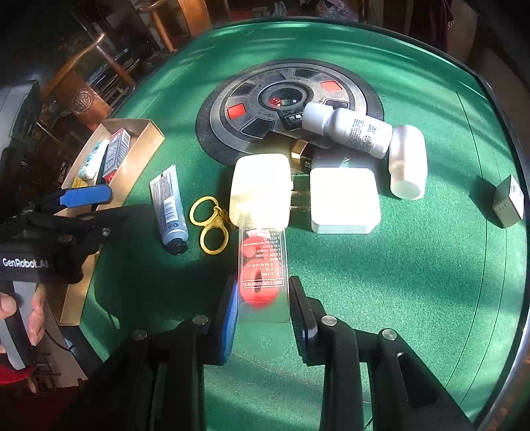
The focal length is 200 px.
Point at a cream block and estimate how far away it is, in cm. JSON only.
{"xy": [260, 191], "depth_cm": 15.1}
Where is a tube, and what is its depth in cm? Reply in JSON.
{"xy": [167, 209], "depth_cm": 16.8}
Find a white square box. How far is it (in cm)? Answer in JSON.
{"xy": [343, 199], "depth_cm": 13.1}
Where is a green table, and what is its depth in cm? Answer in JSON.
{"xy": [414, 282], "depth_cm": 12.2}
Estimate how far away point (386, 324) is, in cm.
11.9
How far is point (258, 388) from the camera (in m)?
0.124
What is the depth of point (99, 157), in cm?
25.1
